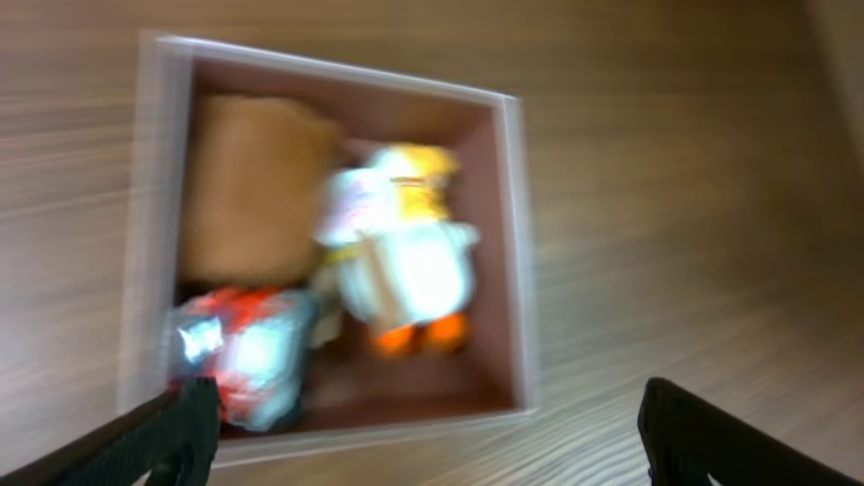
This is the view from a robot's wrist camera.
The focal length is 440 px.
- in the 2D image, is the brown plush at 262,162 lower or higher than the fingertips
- Higher
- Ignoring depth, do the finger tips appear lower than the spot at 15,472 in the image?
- No
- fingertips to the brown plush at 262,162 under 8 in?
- Yes
